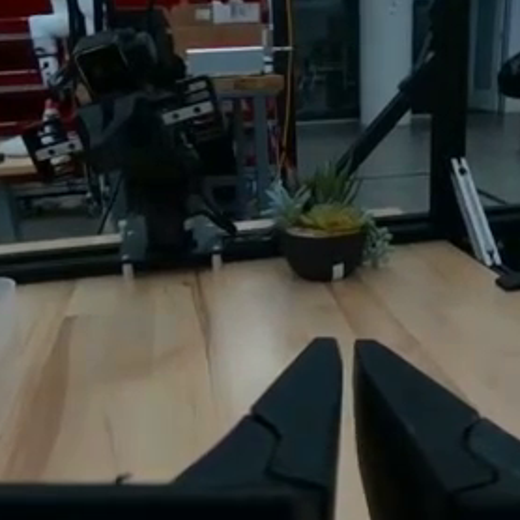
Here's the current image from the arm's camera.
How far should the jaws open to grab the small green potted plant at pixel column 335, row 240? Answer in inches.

4.0in

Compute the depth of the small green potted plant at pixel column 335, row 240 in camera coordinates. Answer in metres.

0.655m

